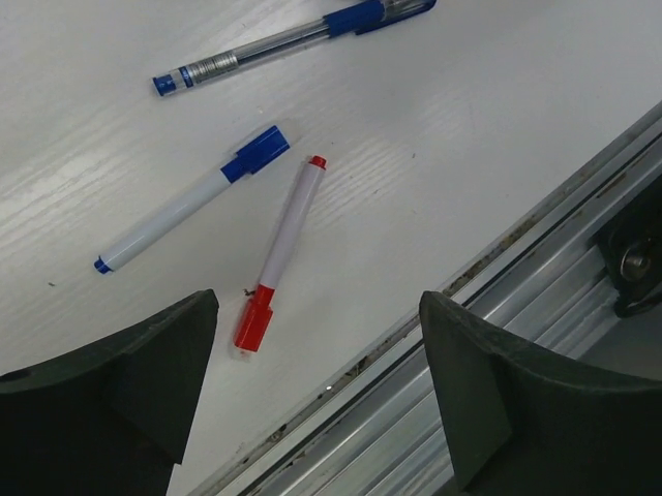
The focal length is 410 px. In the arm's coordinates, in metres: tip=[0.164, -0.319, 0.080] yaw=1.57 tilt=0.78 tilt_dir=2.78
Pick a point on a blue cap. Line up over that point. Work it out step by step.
Blue cap: pixel (270, 145)
Spot straight below the gripper: (281, 264)
Offset right in the picture ≈ -0.006 m
Offset up in the picture ≈ 0.059 m
Picture right, in the arm's axes = (cos(yaw), sin(yaw)) = (cos(1.57), sin(1.57)) = (0.001, 1.000)
Picture up, in the arm's axes = (-sin(yaw), cos(yaw)) = (-1.000, 0.001)
Move = offset right · picture right + offset up · picture up = -0.006 · (0.001, 1.000) + 0.059 · (-1.000, 0.001) = (-0.059, -0.006) m
Target = tip + move = (0.164, -0.319) + (-0.059, -0.006) = (0.105, -0.325) m
Length of the move = √((-0.059)² + (-0.006)²) = 0.059 m
Lined up already (within 0.02 m)? 0.059 ≥ 0.02, so no
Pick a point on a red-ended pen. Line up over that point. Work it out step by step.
Red-ended pen: pixel (256, 317)
Spot straight below the gripper: (281, 264)
Offset right in the picture ≈ -0.016 m
Offset up in the picture ≈ -0.026 m
Picture right, in the arm's axes = (cos(yaw), sin(yaw)) = (cos(1.57), sin(1.57)) = (0.001, 1.000)
Picture up, in the arm's axes = (-sin(yaw), cos(yaw)) = (-1.000, 0.001)
Move = offset right · picture right + offset up · picture up = -0.016 · (0.001, 1.000) + (-0.026) · (-1.000, 0.001) = (0.026, -0.016) m
Target = tip + move = (0.164, -0.319) + (0.026, -0.016) = (0.190, -0.335) m
Length of the move = √(0.026² + (-0.016)²) = 0.031 m
Lined up already (within 0.02 m)? 0.031 ≥ 0.02, so no
